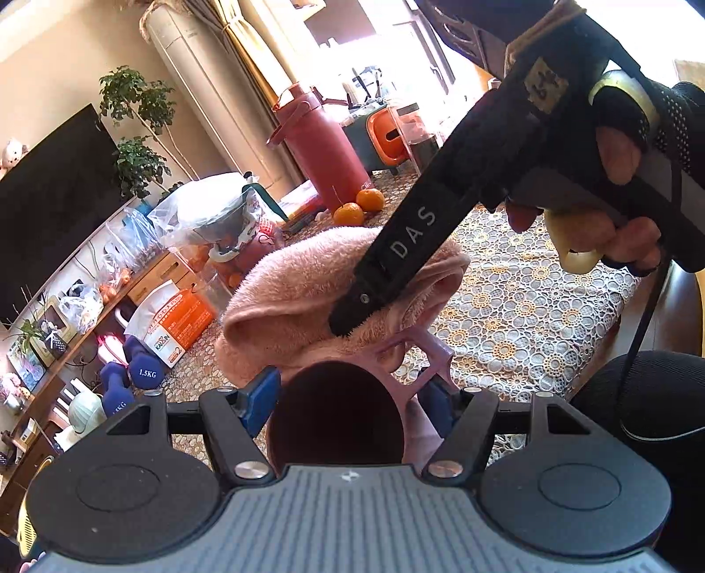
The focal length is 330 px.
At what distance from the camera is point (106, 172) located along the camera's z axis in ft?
4.439

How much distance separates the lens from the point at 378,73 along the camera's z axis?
1815 millimetres

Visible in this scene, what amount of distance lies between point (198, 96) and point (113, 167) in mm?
607

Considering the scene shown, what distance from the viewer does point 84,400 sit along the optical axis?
16.01 inches

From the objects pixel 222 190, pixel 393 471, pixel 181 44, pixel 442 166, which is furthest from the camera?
pixel 181 44

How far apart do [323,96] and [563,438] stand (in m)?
0.613

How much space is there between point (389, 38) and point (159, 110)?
165.0cm

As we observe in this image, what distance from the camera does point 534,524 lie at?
0.040m

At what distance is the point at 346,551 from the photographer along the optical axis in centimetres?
4.1

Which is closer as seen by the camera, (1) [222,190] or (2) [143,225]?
(1) [222,190]

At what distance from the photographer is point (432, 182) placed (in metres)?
0.099

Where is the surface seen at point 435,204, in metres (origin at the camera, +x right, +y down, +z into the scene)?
(0.028, -0.029, 0.102)

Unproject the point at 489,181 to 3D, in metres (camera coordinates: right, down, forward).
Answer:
(0.046, -0.037, 0.097)

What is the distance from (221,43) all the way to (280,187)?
93.9 centimetres

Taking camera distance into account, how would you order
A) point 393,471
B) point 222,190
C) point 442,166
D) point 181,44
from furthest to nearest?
point 181,44, point 222,190, point 442,166, point 393,471

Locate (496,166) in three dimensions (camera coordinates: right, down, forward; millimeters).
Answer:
(47, -41, 93)

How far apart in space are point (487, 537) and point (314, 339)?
0.442 feet

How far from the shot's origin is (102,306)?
1332 mm

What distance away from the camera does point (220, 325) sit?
51.8 cm

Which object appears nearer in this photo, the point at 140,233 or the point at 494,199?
the point at 494,199

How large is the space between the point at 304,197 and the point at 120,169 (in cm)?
132.3

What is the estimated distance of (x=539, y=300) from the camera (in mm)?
259
